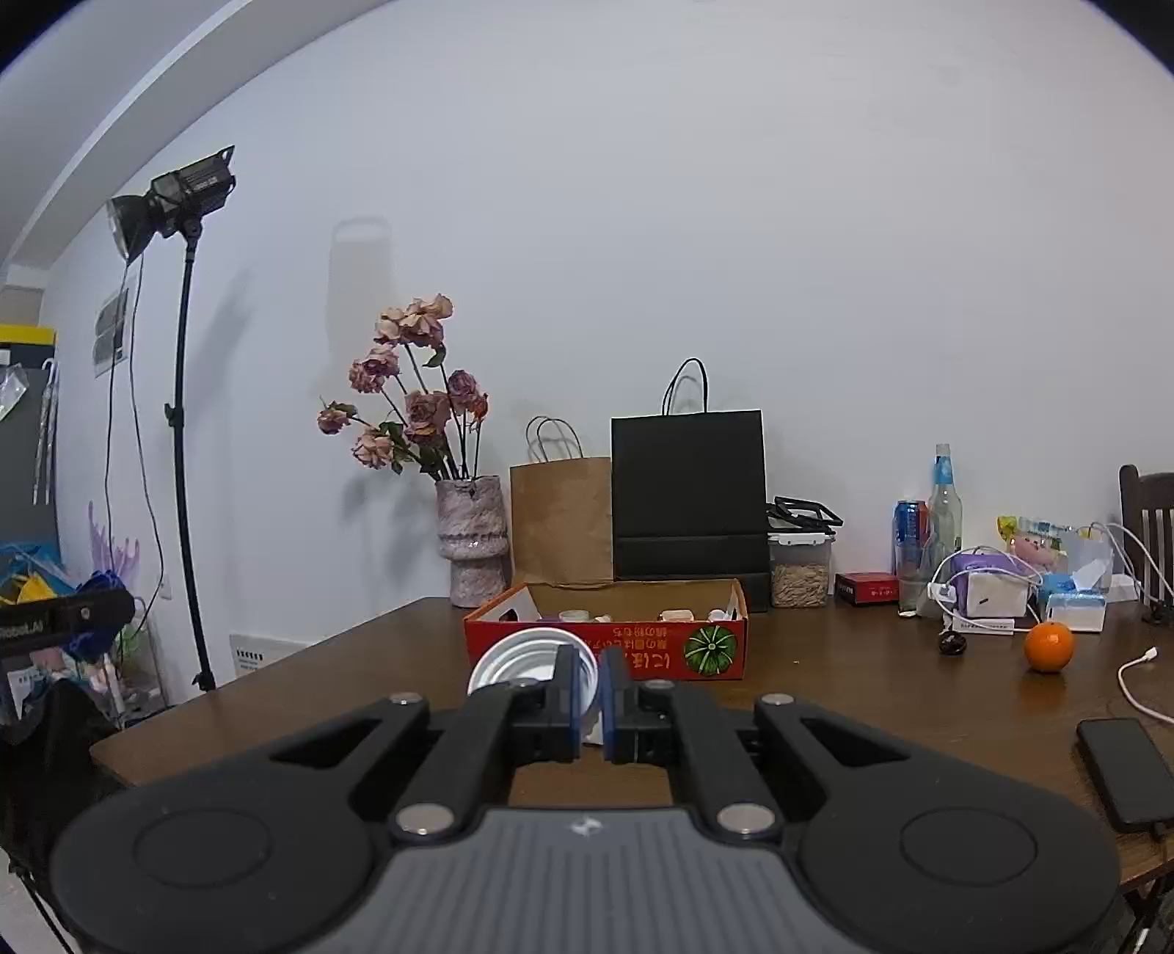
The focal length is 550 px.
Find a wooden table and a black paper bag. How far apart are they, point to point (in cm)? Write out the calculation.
Wooden table: pixel (881, 705), depth ≈ 46.7 cm
Black paper bag: pixel (687, 496), depth ≈ 87.7 cm
Gap across the image ≈ 26.3 cm
Depth gap = 87.7 − 46.7 = 41.0 cm
Distance = √(gap across the image² + depth gap²) = √(26.3² + 41.0²) = 48.7 cm
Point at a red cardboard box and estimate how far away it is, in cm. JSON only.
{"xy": [661, 646], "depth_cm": 59.0}
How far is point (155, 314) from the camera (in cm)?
137.1
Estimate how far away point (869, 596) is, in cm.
81.4
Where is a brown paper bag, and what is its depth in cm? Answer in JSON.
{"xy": [562, 518], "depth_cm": 98.4}
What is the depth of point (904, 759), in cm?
6.6
